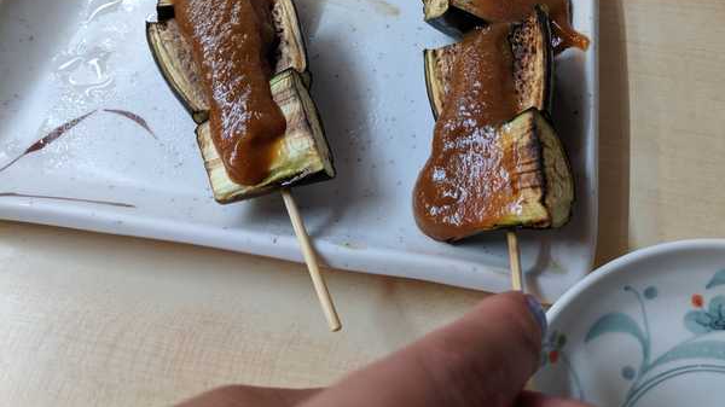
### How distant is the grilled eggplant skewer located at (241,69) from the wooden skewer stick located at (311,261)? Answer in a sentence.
As the crow flies, the wooden skewer stick located at (311,261) to the grilled eggplant skewer located at (241,69) is 7.2 centimeters.

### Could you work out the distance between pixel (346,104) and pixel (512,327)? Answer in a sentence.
Pixel (346,104) and pixel (512,327) sit about 15.0 centimeters from each other.

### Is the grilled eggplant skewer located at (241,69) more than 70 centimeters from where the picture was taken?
No

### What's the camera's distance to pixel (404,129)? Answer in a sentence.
The depth of pixel (404,129) is 35.3 centimeters.

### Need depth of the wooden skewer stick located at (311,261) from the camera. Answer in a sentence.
Seen from the camera, the wooden skewer stick located at (311,261) lies at a depth of 31.3 centimeters.

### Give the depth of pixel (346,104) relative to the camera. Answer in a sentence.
The estimated depth of pixel (346,104) from the camera is 36.2 centimeters.

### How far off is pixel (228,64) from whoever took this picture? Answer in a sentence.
Relative to the camera, pixel (228,64) sits at a depth of 33.5 centimeters.

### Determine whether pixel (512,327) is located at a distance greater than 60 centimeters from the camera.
No

